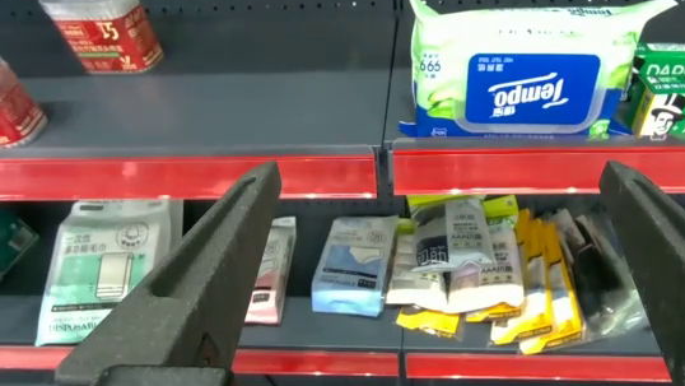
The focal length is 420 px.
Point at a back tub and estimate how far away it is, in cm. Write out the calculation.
Location: (103, 31)
Edges: (67, 43), (145, 9)
Size in the image = √((145 - 67)² + (43 - 9)²) = 85 px
Real size ≈ 8.8 cm
Depth = focal length × real size / size in the image = 420 × 8.8 / 85 = 43.5 cm
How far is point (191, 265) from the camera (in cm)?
9.0
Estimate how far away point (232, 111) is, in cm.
41.3
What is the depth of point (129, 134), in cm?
39.4
